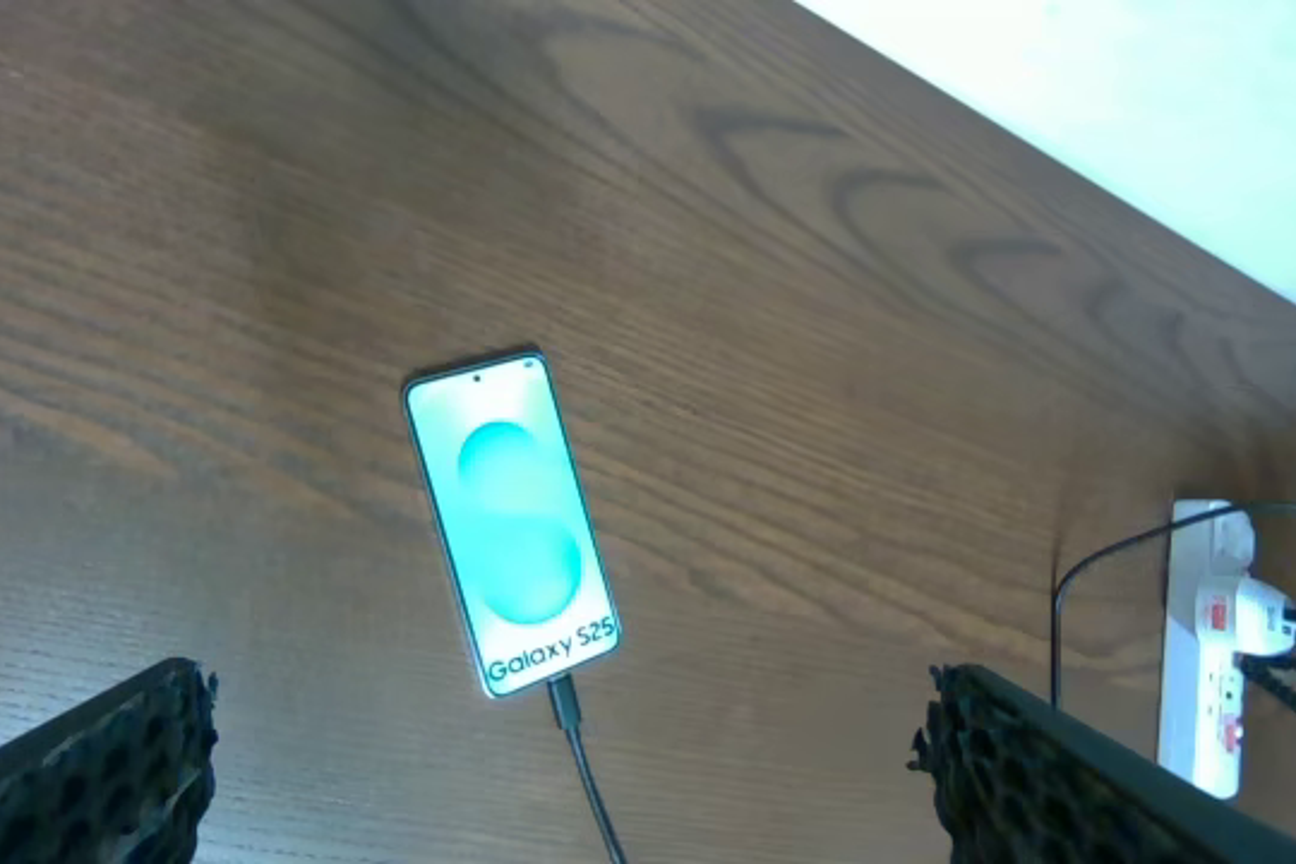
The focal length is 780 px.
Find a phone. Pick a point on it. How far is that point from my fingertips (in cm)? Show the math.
Where the fingertips would meet: pixel (560, 709), depth ≈ 9.5 cm
Phone: pixel (483, 418), depth ≈ 35.3 cm
Forward = object depth − fingertip depth = 35.3 − 9.5 = 25.8 cm
Right of the fingertips ≈ -3.7 cm
Down from the fingertips ≈ -4.0 cm
Straight-line distance = √(forward² + right² + down²) = √(25.8² + (-3.7)² + (-4.0)²) = 26.4 cm
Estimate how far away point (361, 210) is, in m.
0.346
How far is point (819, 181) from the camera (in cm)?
45.8
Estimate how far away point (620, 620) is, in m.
0.382
